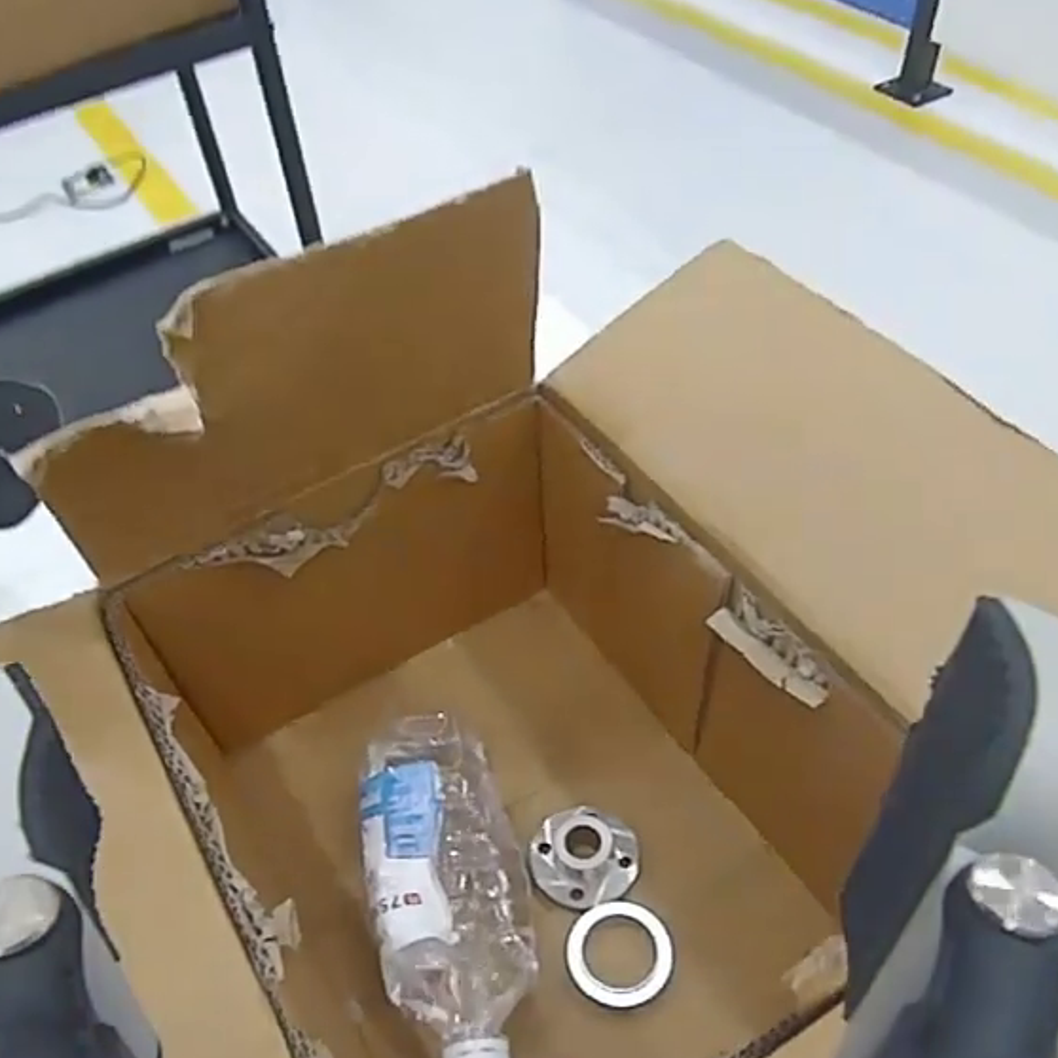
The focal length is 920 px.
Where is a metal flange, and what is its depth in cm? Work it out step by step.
Location: (586, 854)
Edge pixels: (528, 858), (639, 858)
Apparent size = 639 - 528 = 111 px
Real size ≈ 5.5 cm
Depth = focal length * real size / apparent size = 920 * 5.5 / 111 = 45.6 cm
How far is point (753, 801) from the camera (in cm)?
44.9
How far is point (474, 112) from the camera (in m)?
2.265
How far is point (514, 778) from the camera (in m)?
0.489
